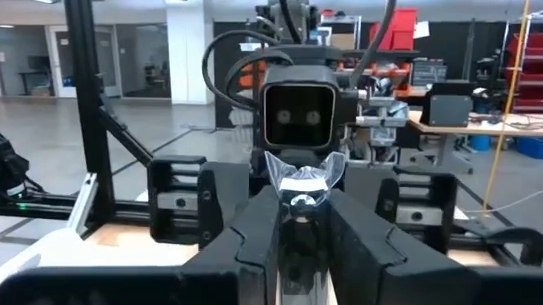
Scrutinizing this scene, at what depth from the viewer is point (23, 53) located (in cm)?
462.9

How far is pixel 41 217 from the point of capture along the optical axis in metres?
0.681

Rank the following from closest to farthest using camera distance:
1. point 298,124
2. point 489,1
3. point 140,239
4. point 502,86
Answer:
1. point 298,124
2. point 140,239
3. point 502,86
4. point 489,1

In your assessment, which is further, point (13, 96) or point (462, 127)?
point (13, 96)

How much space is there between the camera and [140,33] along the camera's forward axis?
4691 mm

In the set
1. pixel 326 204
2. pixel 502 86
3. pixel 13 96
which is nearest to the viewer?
pixel 326 204

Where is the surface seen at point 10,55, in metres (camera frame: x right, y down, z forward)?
(-3.850, -1.428, 4.607)

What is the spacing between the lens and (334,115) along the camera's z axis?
20.4cm

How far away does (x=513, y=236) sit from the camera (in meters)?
0.554

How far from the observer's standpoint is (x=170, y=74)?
4.904 metres

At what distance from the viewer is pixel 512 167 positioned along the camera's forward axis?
3.427 metres

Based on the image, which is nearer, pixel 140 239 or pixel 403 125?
pixel 140 239

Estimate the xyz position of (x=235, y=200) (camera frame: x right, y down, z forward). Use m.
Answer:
(-0.020, 0.027, 0.181)

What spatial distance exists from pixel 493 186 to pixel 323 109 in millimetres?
3422

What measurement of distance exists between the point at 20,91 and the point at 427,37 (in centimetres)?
576.7

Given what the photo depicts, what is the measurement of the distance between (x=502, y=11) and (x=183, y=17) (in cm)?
443.9

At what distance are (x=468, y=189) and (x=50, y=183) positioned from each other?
3702 mm

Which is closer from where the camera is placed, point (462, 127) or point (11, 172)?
point (11, 172)

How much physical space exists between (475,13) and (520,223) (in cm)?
317.5

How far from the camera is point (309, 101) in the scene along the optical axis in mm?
201

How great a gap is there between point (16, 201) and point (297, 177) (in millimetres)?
809

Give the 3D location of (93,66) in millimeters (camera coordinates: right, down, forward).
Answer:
(-317, -153, 561)

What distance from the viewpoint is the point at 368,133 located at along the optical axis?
2159 millimetres
